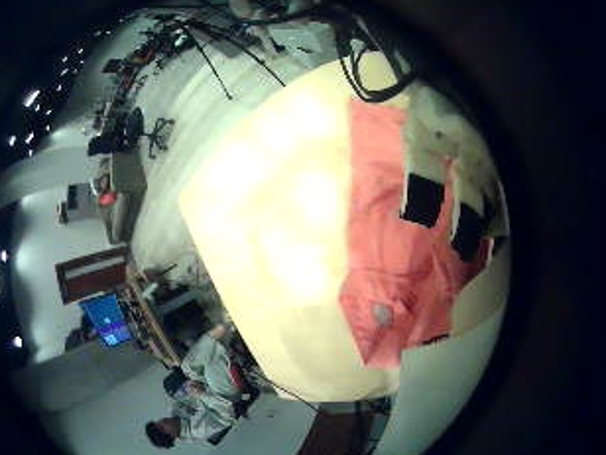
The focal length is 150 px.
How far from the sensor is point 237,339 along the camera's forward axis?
1149mm

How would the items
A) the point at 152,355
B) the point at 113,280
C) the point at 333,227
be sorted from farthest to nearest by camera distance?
the point at 113,280, the point at 152,355, the point at 333,227

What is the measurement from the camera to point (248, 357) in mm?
1108

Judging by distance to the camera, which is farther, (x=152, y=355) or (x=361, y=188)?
(x=152, y=355)

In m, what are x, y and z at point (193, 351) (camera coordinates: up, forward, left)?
(-0.841, 0.568, 0.667)

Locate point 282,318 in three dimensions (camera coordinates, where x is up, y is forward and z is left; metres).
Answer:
(-0.194, 0.282, 0.033)

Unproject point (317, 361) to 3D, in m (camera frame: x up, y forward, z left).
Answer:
(-0.303, 0.269, -0.063)

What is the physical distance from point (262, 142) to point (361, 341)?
1.220 feet

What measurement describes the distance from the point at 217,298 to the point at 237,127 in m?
1.551

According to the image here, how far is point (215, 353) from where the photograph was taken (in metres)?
0.669

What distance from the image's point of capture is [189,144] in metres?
1.195

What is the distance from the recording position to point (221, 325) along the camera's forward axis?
779 mm

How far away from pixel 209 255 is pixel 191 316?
1.748 meters

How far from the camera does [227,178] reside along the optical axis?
0.285 meters

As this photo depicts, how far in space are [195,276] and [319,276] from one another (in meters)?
1.697

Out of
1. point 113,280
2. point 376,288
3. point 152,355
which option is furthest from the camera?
point 113,280

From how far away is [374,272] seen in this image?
18.1 centimetres

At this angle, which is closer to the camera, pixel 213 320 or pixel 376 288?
pixel 376 288

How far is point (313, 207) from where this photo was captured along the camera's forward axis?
9.99 inches

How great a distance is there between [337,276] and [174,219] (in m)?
1.927

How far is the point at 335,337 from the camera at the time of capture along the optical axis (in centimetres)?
25.8

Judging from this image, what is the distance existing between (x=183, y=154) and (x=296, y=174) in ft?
5.754

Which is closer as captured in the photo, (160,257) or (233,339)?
(233,339)
